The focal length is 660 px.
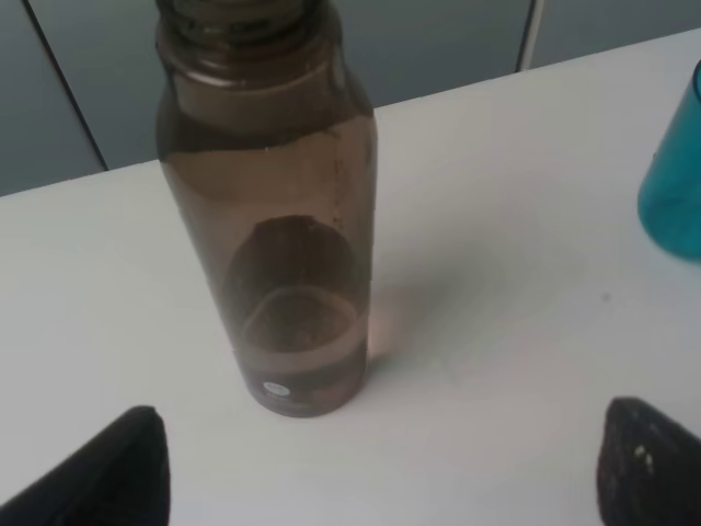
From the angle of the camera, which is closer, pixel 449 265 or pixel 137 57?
pixel 449 265

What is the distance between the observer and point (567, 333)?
33.4cm

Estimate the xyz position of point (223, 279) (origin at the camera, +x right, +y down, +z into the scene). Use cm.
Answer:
(-4.3, 0.4, 21.8)

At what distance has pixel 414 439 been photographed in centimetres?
30.3

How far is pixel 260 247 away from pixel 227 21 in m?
0.07

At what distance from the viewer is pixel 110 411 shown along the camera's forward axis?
12.14 inches

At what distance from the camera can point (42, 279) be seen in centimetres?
34.7

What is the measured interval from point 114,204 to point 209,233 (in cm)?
20.3

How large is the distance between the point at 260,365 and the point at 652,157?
0.28 m

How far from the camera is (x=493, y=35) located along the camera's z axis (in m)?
0.64

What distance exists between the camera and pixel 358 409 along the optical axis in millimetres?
311

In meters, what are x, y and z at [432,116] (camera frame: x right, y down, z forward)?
(0.047, -0.094, 0.417)

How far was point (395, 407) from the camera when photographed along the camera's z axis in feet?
1.02

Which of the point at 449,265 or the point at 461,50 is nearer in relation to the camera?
the point at 449,265

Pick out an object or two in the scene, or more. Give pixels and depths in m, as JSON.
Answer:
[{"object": "bottle", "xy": [279, 219], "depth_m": 0.189}]

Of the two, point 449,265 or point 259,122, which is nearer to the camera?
point 259,122

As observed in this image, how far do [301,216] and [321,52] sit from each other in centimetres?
4.8

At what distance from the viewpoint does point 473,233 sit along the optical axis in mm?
368
